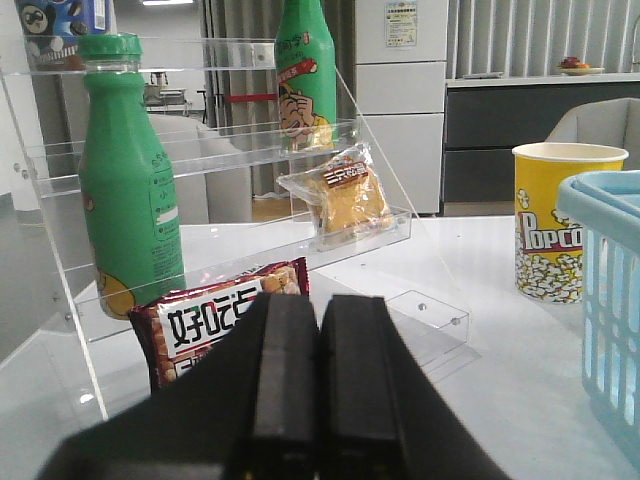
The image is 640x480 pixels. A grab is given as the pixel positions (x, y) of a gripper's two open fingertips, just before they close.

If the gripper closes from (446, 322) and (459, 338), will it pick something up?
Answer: Yes

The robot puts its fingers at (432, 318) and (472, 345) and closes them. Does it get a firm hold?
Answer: Yes

